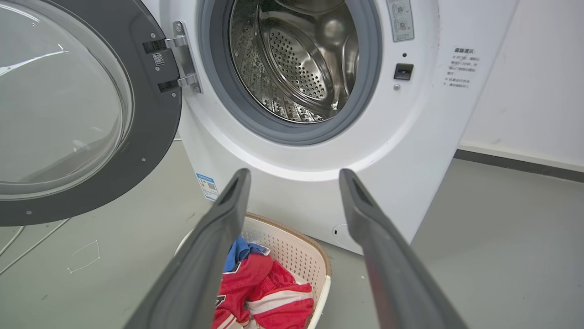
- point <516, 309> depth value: 477mm
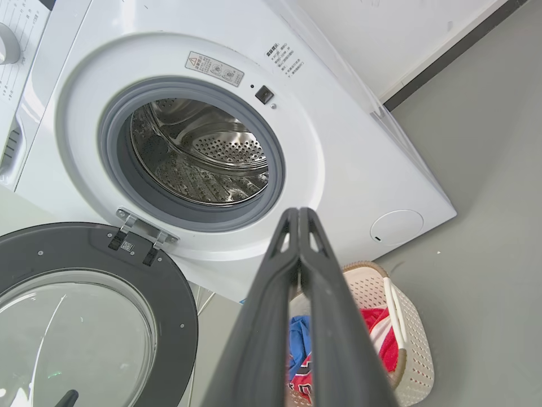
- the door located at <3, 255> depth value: 497mm
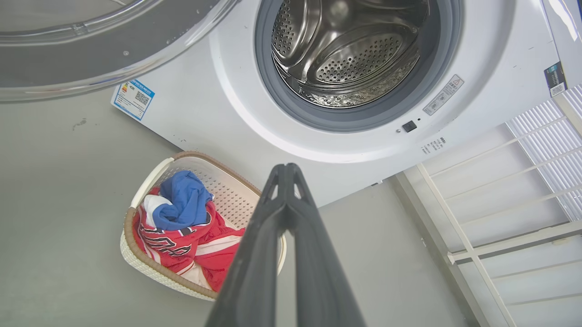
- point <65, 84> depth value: 199mm
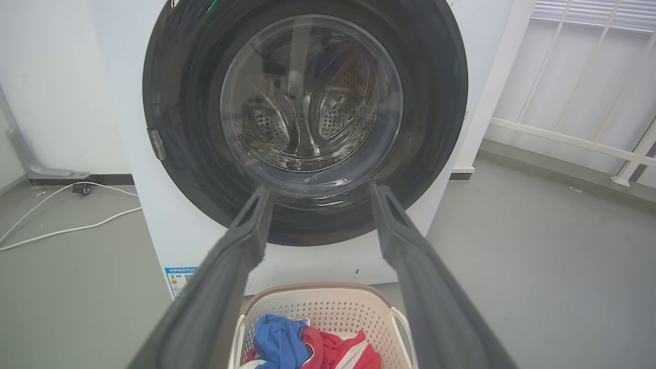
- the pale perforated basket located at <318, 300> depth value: 543mm
